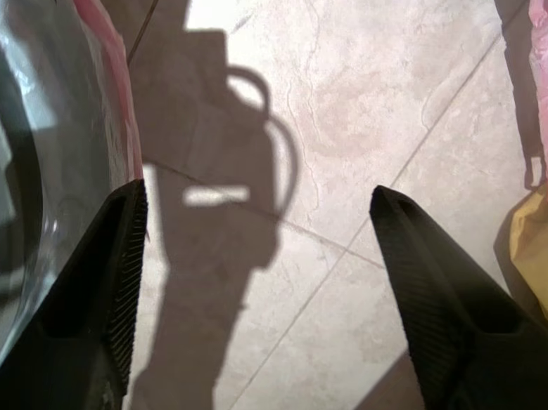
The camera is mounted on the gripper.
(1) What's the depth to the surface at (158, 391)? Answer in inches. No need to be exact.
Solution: Around 23 inches.
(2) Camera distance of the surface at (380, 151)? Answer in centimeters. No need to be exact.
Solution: It's 50 centimeters away.
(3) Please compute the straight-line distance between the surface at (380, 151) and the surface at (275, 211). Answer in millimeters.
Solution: Roughly 128 millimeters in a straight line.
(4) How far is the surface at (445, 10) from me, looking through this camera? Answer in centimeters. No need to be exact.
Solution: It's roughly 45 centimeters from the lens.
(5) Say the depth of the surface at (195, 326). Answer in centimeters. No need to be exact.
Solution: It's roughly 54 centimeters from the lens.
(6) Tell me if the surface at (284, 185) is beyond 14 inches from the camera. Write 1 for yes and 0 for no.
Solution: 1
